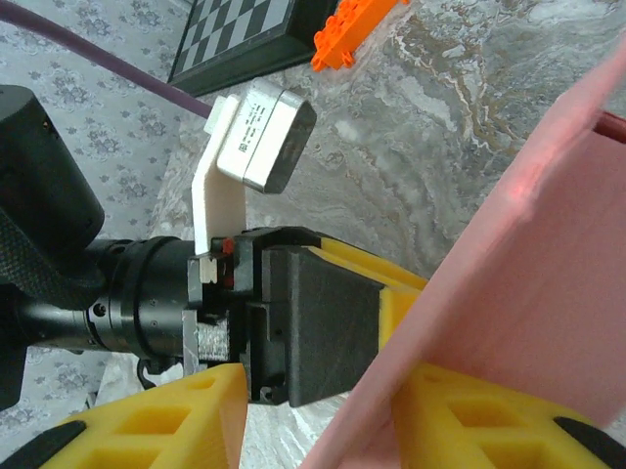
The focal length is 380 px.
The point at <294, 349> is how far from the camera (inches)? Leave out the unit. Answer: 5.6
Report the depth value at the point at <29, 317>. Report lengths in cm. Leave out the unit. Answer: 17.3
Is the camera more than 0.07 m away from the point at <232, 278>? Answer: Yes.
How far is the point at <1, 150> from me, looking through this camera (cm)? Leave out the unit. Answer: 12.4
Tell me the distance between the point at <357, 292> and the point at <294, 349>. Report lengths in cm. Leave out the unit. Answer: 3.2
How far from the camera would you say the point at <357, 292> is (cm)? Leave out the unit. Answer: 13.9
